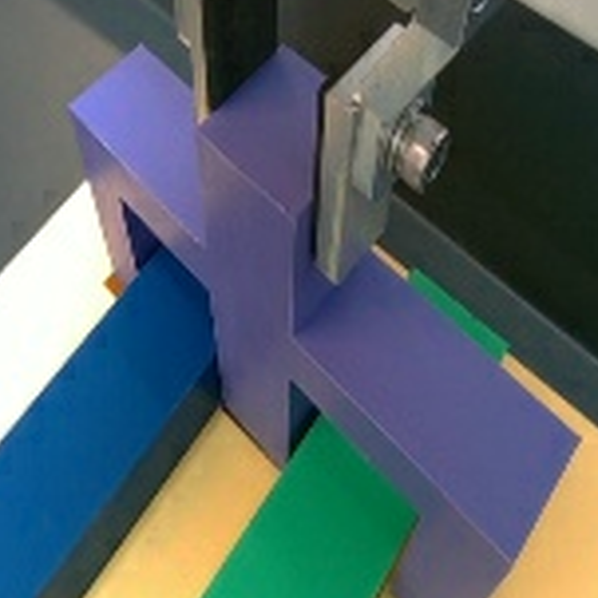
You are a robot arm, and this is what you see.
**Question:** Please tell me the depth of pixel 556,338 as seen from the camera.
**Answer:** 11.7 in

**Question:** Along the viewing direction, how far away is pixel 108,243?
**Answer:** 9.1 in

**Question:** What's the as-the-crow-flies distance from pixel 473,207 to pixel 516,500?
**Answer:** 6.9 in

**Question:** How far into the scene is pixel 473,49, counting from the camera?
**Answer:** 10.5 in

**Question:** What depth does the camera see pixel 473,207 at?
**Answer:** 11.9 in

